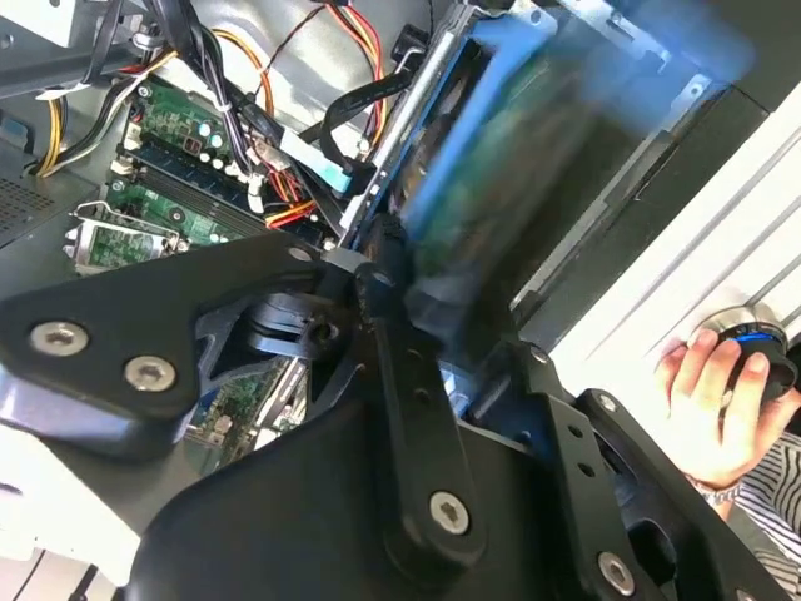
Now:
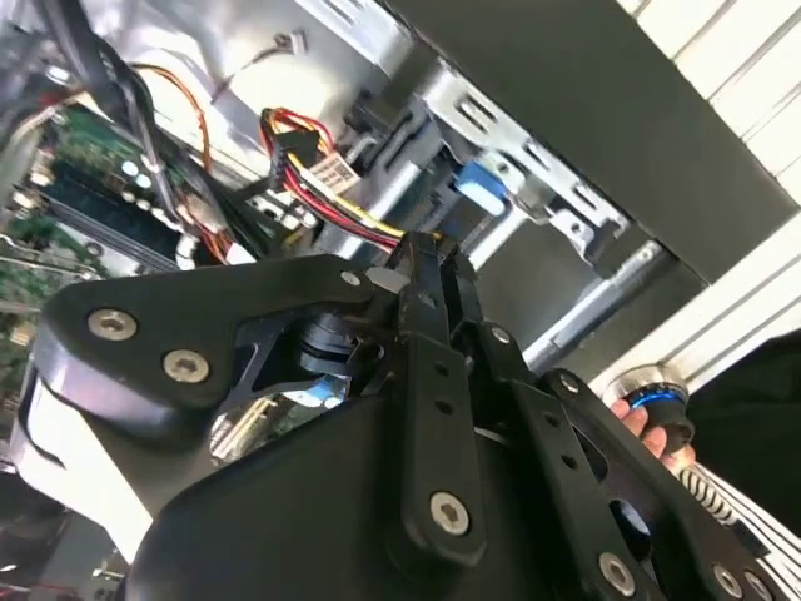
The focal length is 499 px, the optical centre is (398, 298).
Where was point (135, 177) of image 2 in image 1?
[209, 137]
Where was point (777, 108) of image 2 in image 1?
out of view
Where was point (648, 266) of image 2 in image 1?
[699, 101]
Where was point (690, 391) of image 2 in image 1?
[788, 335]
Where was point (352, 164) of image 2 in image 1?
[398, 75]
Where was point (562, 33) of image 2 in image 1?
out of view
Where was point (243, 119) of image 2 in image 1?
[301, 76]
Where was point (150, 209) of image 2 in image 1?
[223, 167]
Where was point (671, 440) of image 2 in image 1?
[771, 383]
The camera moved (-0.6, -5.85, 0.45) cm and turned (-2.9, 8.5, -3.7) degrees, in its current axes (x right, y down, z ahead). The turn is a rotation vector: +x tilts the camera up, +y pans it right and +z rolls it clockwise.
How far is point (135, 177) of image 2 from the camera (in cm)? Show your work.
In image 1: (209, 137)
Lens distortion: small
Without the rotation = (209, 137) rotated by (2.9, -8.5, 3.7) degrees = (127, 80)
Disparity in y = 80 - 177 = -97 px
Pixels from centre = 80 - 298 = -218 px
Depth = (focal length × move down - pixels from centre × move ahead) / disparity = (499 × (-5.85) - (-218) × 0.45) / (-97) = (-2919.15 - (-98.1)) / (-97) = -2821.05 / (-97) = 29.1 cm
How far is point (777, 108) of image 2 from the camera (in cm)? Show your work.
In image 1: out of view, so can't triangulate
Depth ≈ 31.7 cm
